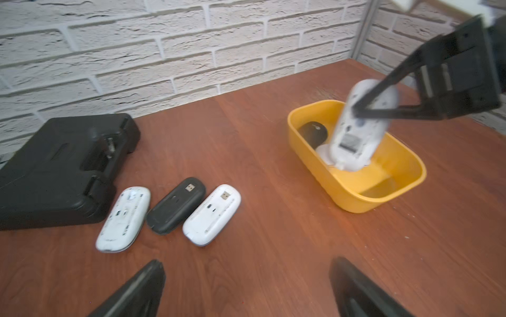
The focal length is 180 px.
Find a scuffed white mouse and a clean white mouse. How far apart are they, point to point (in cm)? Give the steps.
Scuffed white mouse: at (124, 219), depth ≈ 29.5 cm
Clean white mouse: at (212, 215), depth ≈ 29.6 cm
Difference across the image ≈ 14.6 cm
Depth difference = 29.6 − 29.5 = 0.1 cm
Total distance = √(difference across the image² + depth difference²) = √(14.6² + 0.1²) = 14.6 cm
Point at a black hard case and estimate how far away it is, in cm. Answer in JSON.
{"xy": [54, 169], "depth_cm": 31.1}
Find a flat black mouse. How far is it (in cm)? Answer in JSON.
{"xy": [176, 205], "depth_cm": 30.7}
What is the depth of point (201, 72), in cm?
55.6
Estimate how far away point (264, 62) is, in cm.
62.6
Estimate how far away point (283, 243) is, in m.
0.29
